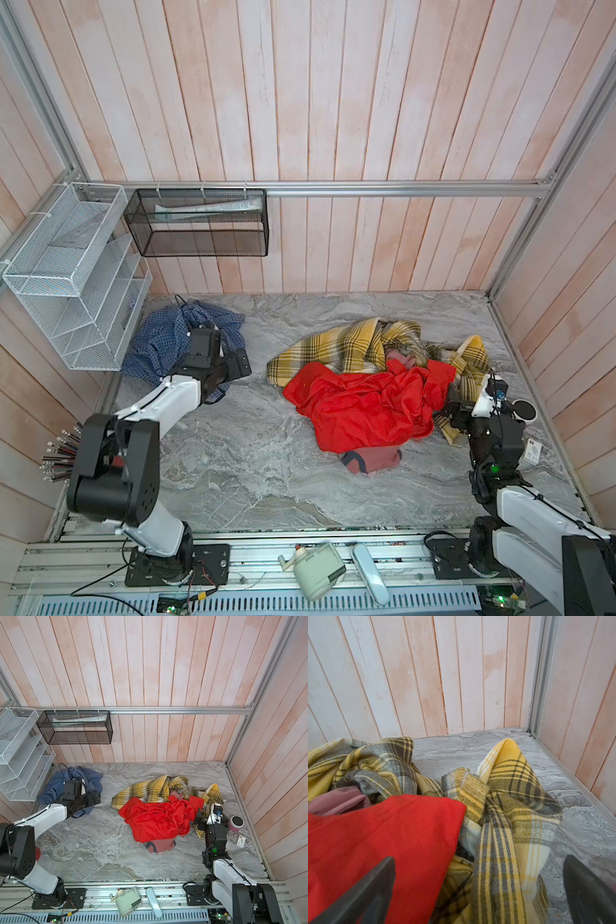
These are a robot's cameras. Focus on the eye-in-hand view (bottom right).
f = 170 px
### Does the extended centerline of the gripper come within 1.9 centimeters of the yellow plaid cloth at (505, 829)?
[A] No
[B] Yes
A

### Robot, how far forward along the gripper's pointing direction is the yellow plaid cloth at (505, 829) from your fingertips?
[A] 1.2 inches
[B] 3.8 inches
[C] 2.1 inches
C

